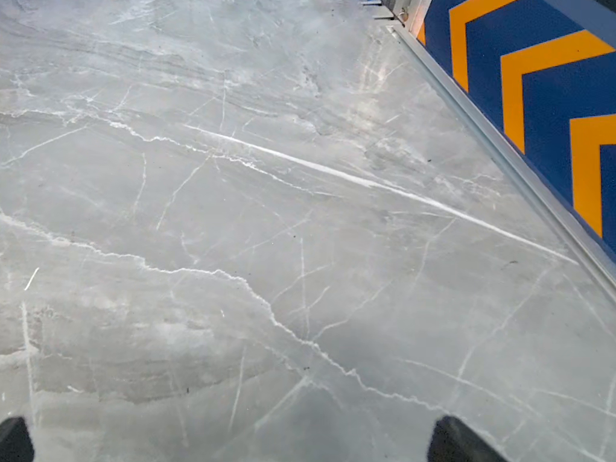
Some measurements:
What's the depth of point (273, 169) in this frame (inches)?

9.7 inches

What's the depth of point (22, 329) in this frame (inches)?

6.2 inches

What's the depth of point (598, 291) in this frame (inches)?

9.5 inches

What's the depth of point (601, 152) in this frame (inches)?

12.8 inches

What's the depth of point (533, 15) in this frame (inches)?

13.9 inches

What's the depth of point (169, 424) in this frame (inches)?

6.1 inches

